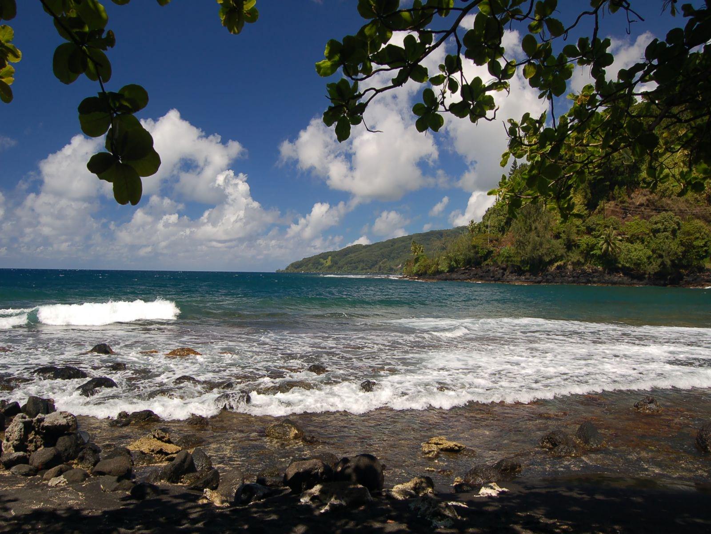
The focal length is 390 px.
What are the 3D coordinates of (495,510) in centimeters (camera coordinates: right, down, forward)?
(135, 235, 373)

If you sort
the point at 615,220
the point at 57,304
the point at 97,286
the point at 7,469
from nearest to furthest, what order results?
the point at 7,469
the point at 57,304
the point at 97,286
the point at 615,220

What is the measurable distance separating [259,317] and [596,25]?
2168cm

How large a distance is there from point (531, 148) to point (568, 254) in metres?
82.1

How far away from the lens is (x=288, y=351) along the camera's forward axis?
12.8m

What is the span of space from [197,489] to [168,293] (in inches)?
1660

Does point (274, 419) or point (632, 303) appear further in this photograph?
point (632, 303)

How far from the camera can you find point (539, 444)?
5.69 meters

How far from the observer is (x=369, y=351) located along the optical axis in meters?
12.8

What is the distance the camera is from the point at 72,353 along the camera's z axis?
11969 millimetres

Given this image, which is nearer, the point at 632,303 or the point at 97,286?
the point at 632,303

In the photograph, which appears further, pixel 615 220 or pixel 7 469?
pixel 615 220

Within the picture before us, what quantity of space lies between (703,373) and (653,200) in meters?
85.6

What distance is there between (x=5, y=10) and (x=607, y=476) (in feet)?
20.7

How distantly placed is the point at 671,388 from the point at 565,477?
20.0ft

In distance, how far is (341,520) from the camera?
3.58 m

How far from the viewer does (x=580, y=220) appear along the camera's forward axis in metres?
75.8

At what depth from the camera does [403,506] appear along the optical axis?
149 inches

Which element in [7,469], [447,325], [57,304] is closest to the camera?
[7,469]

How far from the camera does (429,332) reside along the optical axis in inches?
679

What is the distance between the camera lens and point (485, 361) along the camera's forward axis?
11.2 m

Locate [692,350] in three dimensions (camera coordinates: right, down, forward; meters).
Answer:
(11.40, 2.82, 13.03)

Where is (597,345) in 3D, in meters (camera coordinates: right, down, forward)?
(8.86, 2.85, 14.09)
